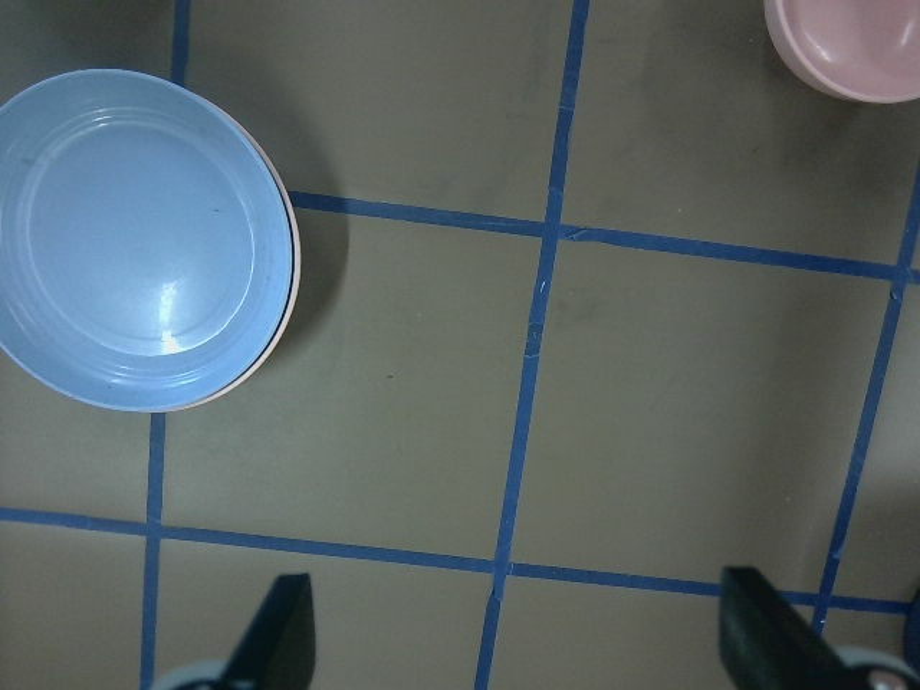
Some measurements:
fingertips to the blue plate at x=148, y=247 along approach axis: 278 millimeters
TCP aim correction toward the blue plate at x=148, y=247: Left by 215 millimeters / up by 95 millimeters
